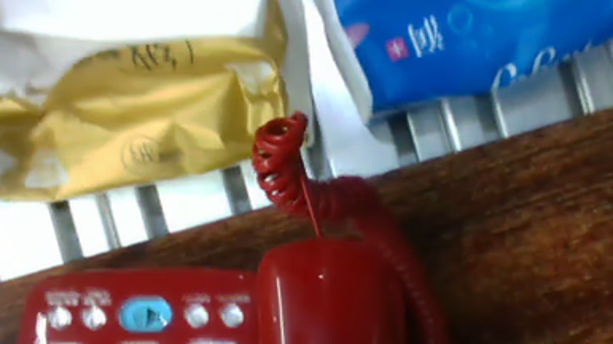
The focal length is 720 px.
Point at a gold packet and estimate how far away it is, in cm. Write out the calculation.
Position in the image: (150, 115)
Edges: (118, 48), (155, 180)
Span in pixels = √((155 - 118)² + (180 - 48)²) = 137 px
Real span ≈ 5.6 cm
Depth = focal length · real span / span in pixels = 720 · 5.6 / 137 = 29.4 cm
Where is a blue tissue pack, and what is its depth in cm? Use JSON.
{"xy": [465, 24], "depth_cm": 28.9}
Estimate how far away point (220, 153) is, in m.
0.30
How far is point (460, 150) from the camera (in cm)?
32.7
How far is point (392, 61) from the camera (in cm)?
28.8
